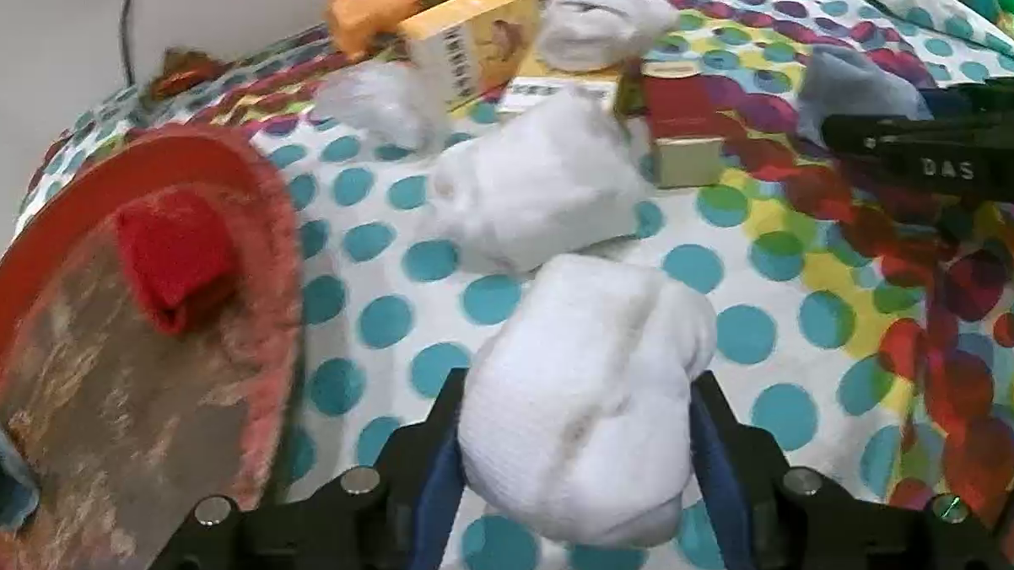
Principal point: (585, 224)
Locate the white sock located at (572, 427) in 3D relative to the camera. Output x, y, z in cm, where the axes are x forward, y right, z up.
(8.9, -0.1, -3.3)
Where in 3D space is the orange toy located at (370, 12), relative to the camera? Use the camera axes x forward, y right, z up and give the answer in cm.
(30.0, -13.9, 15.3)
